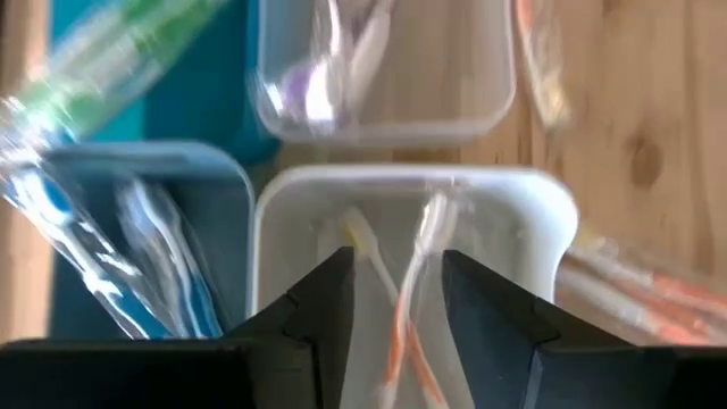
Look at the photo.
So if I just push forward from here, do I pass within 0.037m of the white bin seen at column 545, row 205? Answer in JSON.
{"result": false}
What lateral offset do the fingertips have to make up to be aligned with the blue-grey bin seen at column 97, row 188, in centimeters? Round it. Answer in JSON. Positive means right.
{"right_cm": -16}
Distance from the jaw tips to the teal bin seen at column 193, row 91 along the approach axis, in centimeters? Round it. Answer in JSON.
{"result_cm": 15}
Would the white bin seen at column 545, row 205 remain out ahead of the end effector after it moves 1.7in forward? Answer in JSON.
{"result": true}
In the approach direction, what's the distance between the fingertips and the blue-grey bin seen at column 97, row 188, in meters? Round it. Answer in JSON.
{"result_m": 0.10}
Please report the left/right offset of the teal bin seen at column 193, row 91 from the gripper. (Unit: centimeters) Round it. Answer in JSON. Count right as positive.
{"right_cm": -12}
